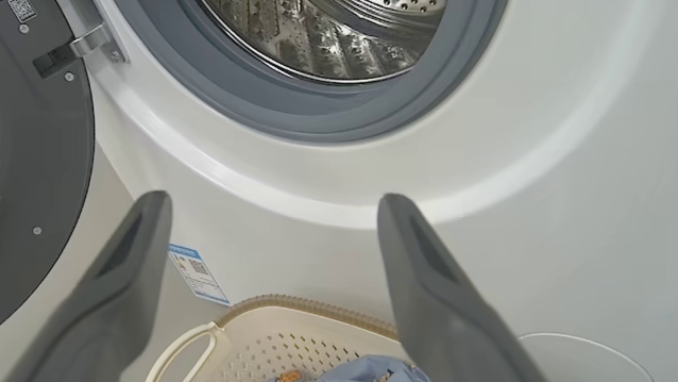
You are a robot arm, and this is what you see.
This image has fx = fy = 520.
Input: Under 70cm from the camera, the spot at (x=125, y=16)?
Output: yes
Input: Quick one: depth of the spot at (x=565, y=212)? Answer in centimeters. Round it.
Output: 34cm
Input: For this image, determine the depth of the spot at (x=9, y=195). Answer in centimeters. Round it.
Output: 41cm
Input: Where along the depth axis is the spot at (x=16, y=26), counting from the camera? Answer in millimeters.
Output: 369mm
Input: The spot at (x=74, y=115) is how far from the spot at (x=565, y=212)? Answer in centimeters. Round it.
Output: 39cm
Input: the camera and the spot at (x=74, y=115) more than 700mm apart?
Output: no
